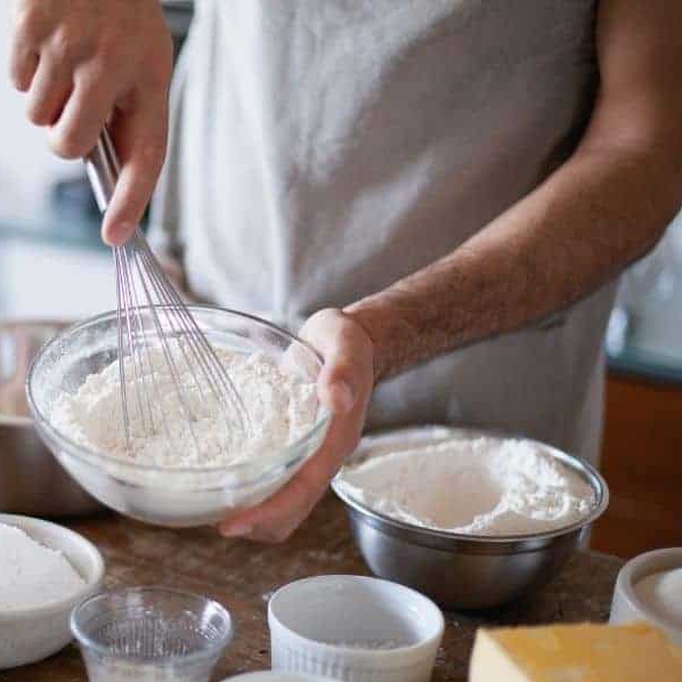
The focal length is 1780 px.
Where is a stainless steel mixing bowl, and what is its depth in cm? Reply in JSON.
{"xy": [469, 554], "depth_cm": 122.4}
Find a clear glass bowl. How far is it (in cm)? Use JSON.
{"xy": [170, 481], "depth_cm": 105.4}
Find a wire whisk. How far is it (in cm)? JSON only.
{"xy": [162, 342], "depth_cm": 118.2}
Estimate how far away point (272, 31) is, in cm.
150.6
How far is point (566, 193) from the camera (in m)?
1.379
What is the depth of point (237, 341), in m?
1.217
